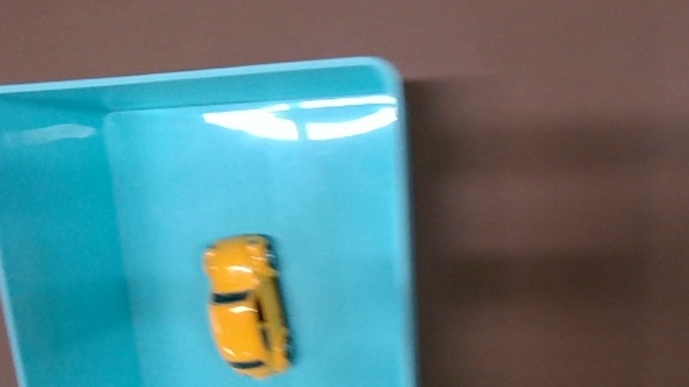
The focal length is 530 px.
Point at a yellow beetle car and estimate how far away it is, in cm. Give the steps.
Location: (247, 315)
Edge pixels: (232, 238), (259, 378)
Apparent size = √((259 - 232)² + (378 - 238)²) = 143 px
Real size ≈ 10.3 cm
Depth = focal length · real size / apparent size = 530 · 10.3 / 143 = 38.2 cm
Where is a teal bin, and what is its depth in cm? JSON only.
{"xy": [110, 179], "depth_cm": 39.4}
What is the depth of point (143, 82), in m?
0.274
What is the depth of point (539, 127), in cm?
34.1
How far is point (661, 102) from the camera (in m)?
0.328
